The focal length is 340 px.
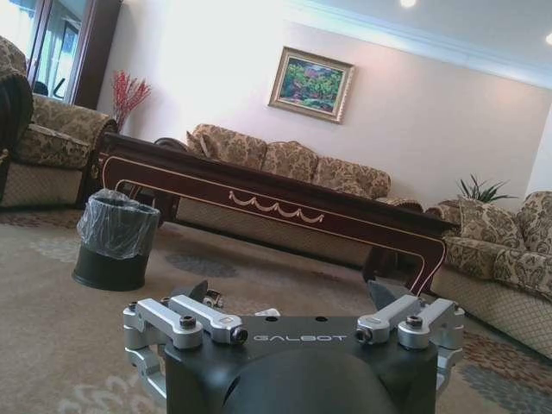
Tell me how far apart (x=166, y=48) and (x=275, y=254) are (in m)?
2.589

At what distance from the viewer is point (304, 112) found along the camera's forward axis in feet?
11.792

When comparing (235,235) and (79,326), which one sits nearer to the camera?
(79,326)

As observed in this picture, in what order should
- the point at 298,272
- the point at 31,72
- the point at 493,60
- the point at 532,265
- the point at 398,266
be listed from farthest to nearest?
the point at 493,60 > the point at 31,72 > the point at 398,266 > the point at 298,272 > the point at 532,265

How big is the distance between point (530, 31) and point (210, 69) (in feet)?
10.193

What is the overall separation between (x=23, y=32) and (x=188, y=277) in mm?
3356

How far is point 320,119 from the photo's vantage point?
3604 mm

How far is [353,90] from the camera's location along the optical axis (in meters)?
3.591

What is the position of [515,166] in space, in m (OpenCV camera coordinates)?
(2.626, -0.458, 3.616)

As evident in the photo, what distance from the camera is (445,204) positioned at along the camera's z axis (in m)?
2.479

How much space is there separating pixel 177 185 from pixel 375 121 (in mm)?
2688

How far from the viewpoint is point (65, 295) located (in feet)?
3.005

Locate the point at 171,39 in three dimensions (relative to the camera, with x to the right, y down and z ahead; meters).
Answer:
(-1.071, -1.806, 3.562)

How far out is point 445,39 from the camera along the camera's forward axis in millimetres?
3540

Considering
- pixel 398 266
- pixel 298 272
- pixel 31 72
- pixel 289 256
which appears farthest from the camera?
pixel 31 72

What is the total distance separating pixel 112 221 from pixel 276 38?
125.87 inches

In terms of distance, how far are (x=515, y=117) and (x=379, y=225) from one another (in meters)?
3.118

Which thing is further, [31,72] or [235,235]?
[31,72]

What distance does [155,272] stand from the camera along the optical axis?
133.3cm

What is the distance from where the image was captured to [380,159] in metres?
3.615

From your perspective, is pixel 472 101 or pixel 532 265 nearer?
pixel 532 265

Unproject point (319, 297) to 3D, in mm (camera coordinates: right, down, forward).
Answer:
(222, 417, 1586)

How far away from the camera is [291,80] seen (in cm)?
358.0
